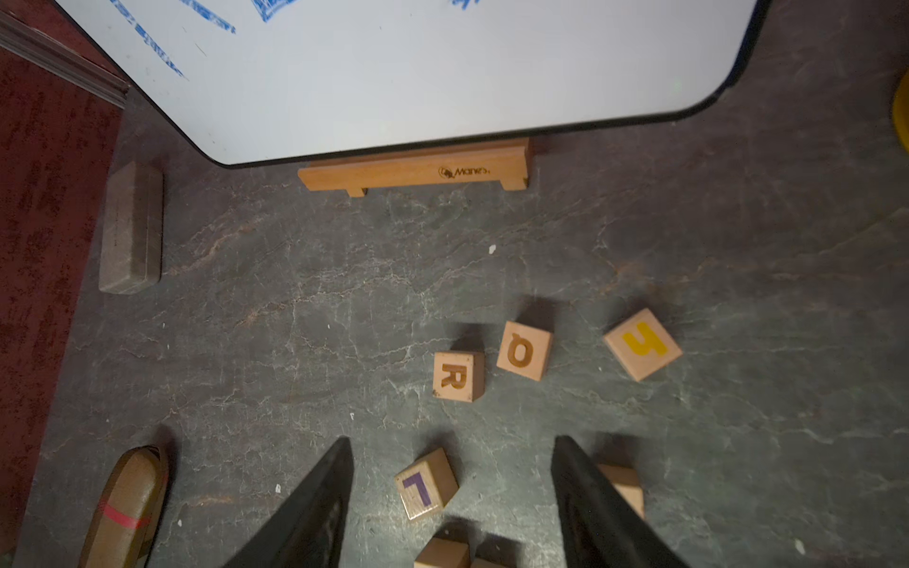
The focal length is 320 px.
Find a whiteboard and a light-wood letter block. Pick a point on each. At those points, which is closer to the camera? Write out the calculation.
Whiteboard: pixel (276, 79), depth ≈ 22.6 cm
Light-wood letter block: pixel (645, 350), depth ≈ 18.4 cm
Depths: 18.4 < 22.6
Closer: light-wood letter block
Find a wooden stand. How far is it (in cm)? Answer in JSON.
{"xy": [487, 160], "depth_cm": 20.9}
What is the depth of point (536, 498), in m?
0.218
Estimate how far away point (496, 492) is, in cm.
22.9
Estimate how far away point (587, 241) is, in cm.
23.3
